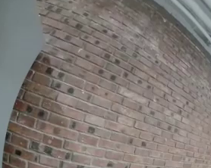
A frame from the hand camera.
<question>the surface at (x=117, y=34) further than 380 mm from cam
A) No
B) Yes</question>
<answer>B)</answer>
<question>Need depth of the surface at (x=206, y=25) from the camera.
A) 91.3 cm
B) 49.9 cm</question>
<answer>A)</answer>
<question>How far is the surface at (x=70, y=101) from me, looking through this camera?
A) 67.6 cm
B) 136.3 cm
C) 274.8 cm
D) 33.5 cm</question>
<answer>A)</answer>
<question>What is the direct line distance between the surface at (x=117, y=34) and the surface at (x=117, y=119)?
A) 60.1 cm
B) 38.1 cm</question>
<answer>A)</answer>
